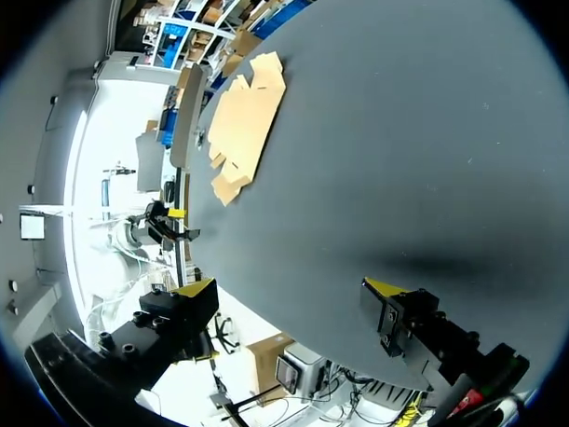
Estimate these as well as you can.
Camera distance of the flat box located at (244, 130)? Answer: 16.5 inches
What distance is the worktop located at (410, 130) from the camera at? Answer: 6.1 inches
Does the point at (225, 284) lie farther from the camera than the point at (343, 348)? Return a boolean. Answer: true
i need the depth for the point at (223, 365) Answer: 108.6 inches
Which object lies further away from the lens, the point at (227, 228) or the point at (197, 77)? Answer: the point at (197, 77)
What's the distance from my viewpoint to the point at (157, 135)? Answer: 73.9 inches
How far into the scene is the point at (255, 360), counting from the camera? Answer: 39.9 inches
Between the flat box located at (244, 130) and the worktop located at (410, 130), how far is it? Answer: 14.1 inches
